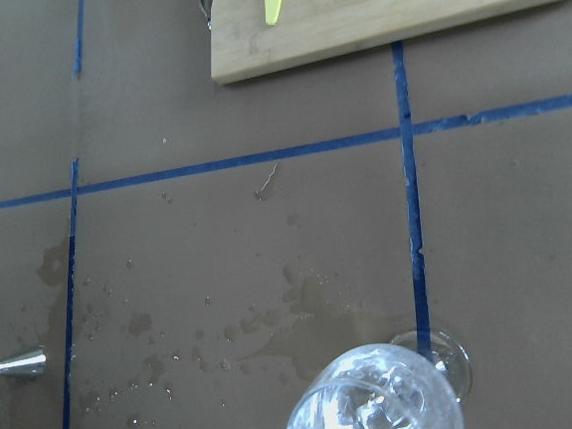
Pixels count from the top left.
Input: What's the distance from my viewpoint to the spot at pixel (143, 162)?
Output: 51.9 centimeters
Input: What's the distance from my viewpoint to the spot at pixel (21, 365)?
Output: 53.0 centimeters
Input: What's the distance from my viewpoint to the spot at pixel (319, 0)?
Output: 43.0 centimeters
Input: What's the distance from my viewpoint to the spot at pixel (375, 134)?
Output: 40.7 centimeters
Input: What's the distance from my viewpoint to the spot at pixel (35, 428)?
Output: 53.7 centimeters
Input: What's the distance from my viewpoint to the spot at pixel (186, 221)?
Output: 48.3 centimeters
